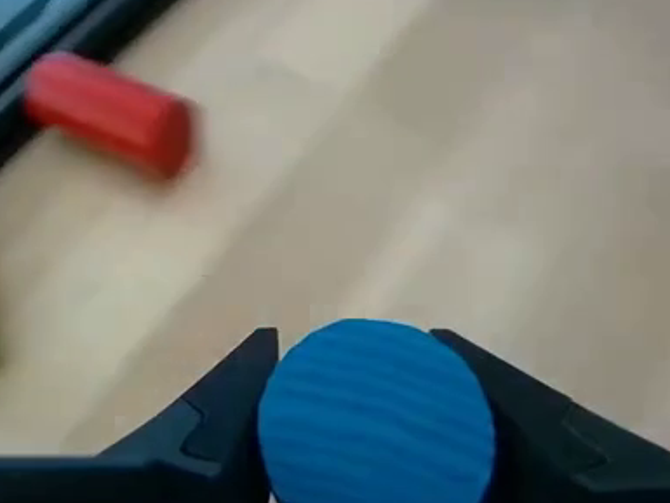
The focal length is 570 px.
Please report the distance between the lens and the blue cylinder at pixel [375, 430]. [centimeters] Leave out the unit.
6.9
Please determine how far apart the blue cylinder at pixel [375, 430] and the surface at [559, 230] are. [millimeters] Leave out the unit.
144
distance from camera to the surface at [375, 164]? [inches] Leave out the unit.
8.2
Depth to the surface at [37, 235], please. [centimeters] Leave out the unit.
19.7
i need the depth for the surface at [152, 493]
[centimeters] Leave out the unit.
3.8
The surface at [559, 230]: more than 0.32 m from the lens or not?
No
